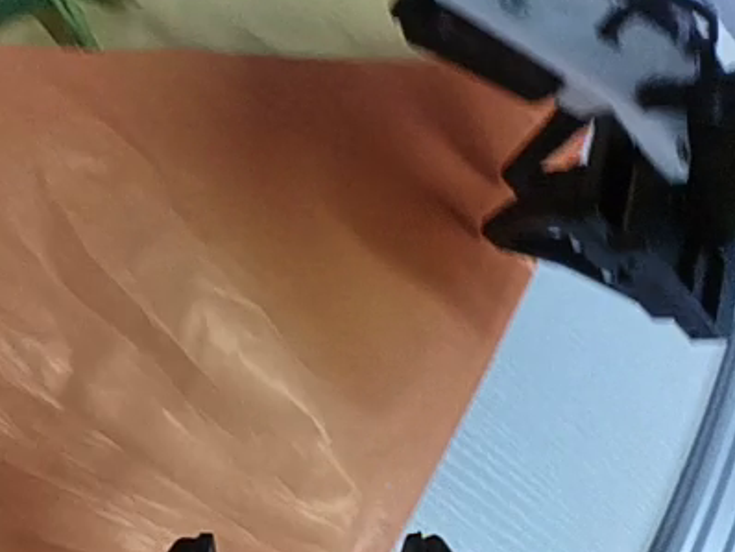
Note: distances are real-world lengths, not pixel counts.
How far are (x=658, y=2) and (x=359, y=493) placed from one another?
197mm

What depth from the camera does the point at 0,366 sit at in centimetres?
18.5

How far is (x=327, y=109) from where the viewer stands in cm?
25.5

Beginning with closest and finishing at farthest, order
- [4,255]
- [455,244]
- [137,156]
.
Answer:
[4,255], [137,156], [455,244]

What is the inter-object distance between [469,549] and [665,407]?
14.7cm

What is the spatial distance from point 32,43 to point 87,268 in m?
0.099

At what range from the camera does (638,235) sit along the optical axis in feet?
0.536

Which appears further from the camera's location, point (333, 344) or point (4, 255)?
point (333, 344)

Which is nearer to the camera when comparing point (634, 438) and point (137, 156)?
point (137, 156)

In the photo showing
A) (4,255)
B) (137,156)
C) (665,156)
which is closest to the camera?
(665,156)

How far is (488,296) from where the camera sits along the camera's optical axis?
271mm

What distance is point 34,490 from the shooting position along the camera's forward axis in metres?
0.180

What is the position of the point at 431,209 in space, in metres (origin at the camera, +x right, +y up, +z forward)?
(0.027, 0.028, 0.265)

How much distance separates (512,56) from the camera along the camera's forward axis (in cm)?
15.6

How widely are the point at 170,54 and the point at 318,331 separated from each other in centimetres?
12.4

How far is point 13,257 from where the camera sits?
0.625 ft

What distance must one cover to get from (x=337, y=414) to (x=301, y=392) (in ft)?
0.051

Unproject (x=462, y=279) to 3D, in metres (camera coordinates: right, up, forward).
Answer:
(0.040, -0.002, 0.265)

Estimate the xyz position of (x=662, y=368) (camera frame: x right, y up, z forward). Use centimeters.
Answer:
(16.5, -5.3, 32.4)

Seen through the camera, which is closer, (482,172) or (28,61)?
(28,61)

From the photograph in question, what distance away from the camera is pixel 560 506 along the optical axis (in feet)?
0.894

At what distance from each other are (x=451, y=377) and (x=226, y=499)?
0.338 feet

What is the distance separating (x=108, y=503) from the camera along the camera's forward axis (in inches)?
7.51
